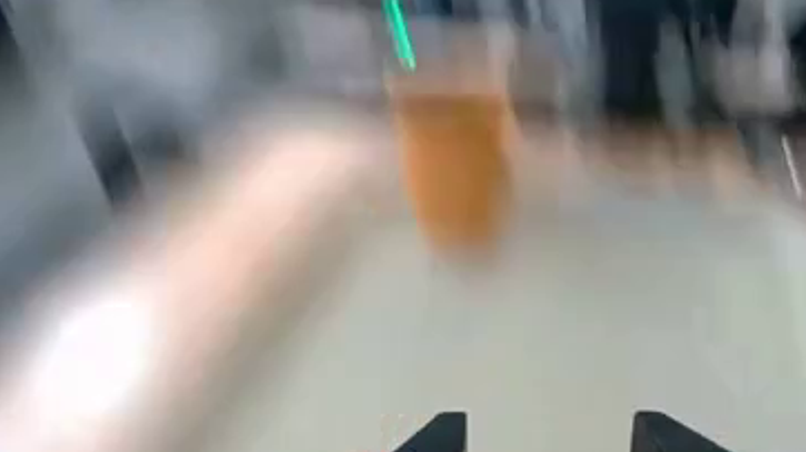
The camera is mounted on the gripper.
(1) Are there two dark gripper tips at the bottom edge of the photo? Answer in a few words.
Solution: Yes, there are two.
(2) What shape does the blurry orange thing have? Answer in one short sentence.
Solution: It looks like a tapered cup shape, wider at the top and narrower at the bottom.
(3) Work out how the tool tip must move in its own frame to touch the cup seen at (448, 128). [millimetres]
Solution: 40 to the left; 14 up; 390 forward
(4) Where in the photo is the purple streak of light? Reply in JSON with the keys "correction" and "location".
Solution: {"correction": "The streak of light is green, not purple.", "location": "near the top, around the middle"}
